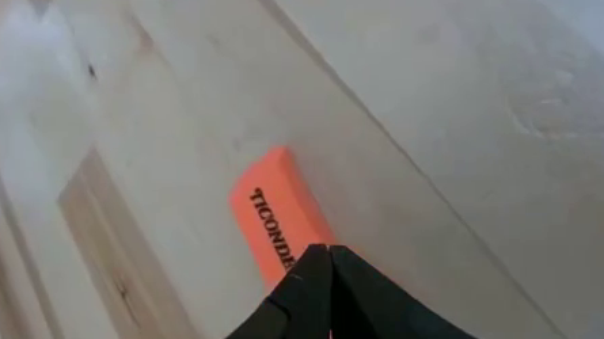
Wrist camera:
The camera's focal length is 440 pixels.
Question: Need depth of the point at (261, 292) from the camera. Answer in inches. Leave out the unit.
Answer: 5.3

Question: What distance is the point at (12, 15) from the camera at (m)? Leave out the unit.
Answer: 0.221

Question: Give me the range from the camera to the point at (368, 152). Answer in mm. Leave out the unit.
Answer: 118

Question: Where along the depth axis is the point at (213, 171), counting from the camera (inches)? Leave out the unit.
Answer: 5.8

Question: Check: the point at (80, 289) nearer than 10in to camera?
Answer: yes

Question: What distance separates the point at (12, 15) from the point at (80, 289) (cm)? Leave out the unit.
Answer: 14.5

